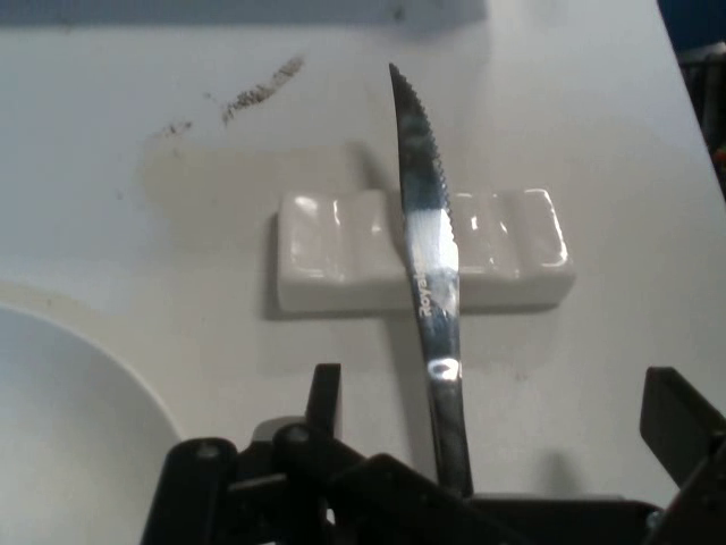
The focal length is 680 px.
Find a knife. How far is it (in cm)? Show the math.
Position in the image: (431, 274)
Edge pixels: (411, 281), (458, 276)
Size in the image = √((458 - 411)² + (281 - 276)²) = 47 px
Actual size ≈ 1.6 cm
Distance from the camera = focal length · actual size / size in the image = 680 · 1.6 / 47 = 23.1 cm
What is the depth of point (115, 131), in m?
0.269
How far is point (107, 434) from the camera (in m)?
0.201
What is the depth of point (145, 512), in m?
0.197
